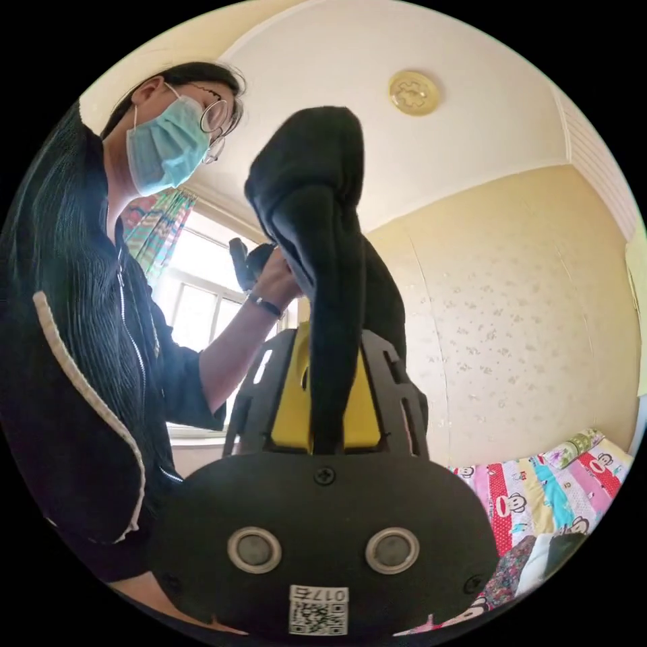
How far into the scene is the spot at pixel (478, 292), counting from the camera?
A) 1.6 m
B) 0.8 m
C) 2.3 m
D) 1.1 m
-> D
Could you figure out which of the spot at pixel (186, 194) and the spot at pixel (223, 205) is farther away?
A) the spot at pixel (186, 194)
B) the spot at pixel (223, 205)
-> B
How far does the spot at pixel (381, 215) lie from the point of view of this shot?
A) 0.4 m
B) 0.9 m
C) 3.7 m
D) 1.8 m
-> D
From this vantage point, how far off is the spot at pixel (201, 239)?
A) 13.3 m
B) 3.2 m
C) 6.5 m
D) 1.6 m
-> D
